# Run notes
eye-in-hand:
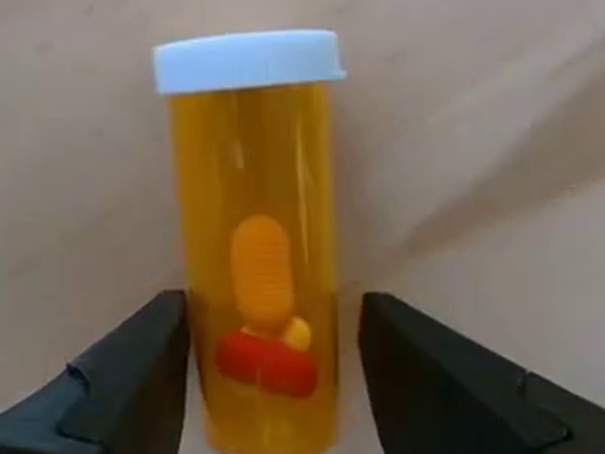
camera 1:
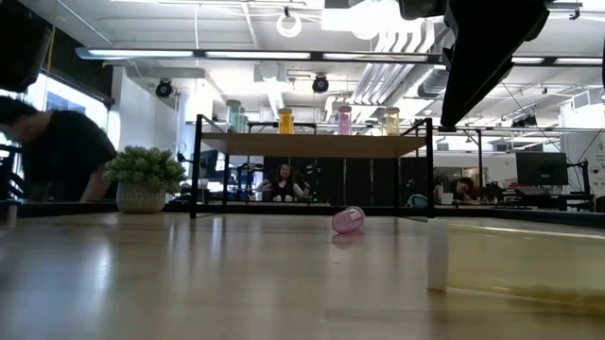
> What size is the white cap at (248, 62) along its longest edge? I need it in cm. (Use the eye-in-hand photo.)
2.6
